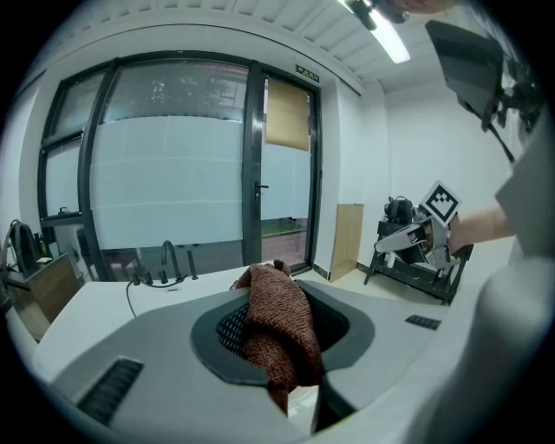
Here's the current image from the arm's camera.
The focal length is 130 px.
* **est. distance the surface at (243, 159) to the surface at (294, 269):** 144.0 cm
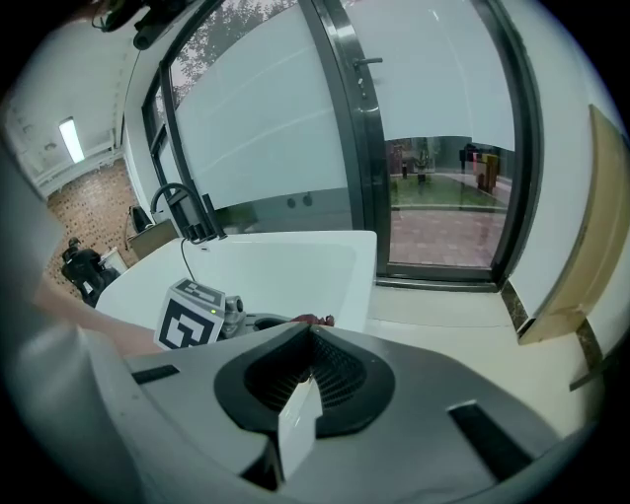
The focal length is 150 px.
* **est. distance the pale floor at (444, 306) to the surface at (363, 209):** 68.8 cm
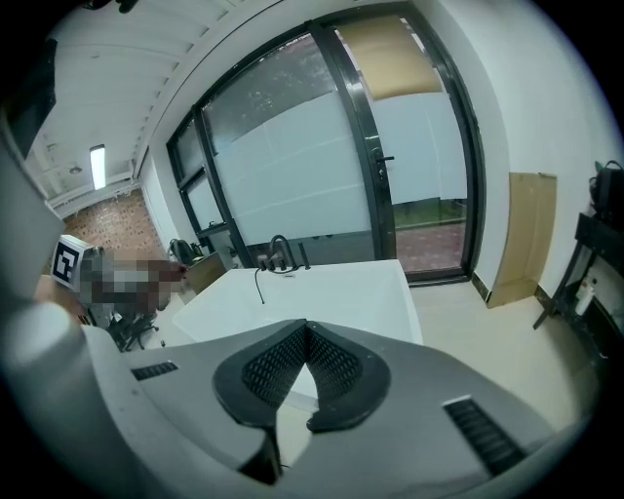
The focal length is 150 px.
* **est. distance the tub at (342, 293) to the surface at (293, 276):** 34.8 cm
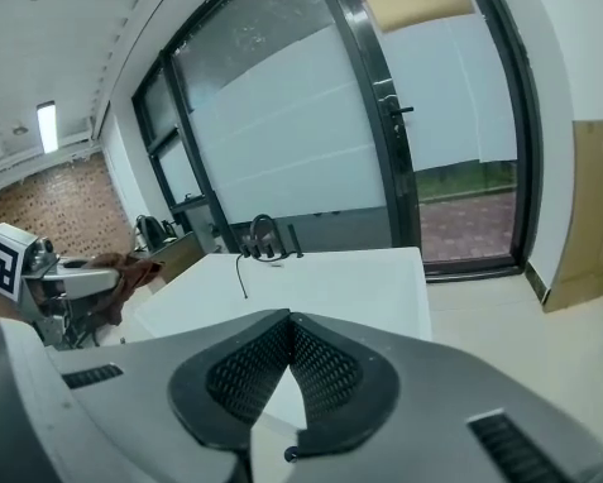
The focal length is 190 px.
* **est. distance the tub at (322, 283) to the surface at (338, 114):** 96.8 cm
